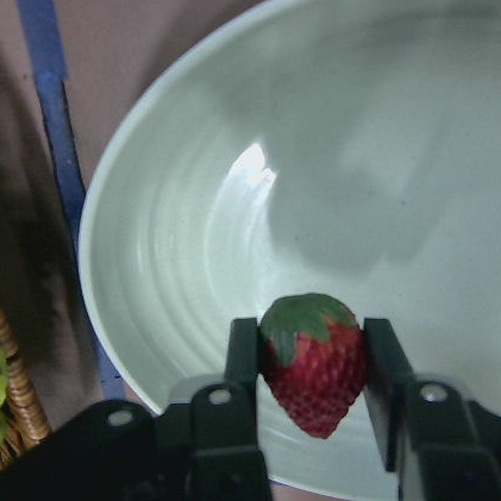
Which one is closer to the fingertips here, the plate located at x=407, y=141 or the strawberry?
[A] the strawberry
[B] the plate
[A] the strawberry
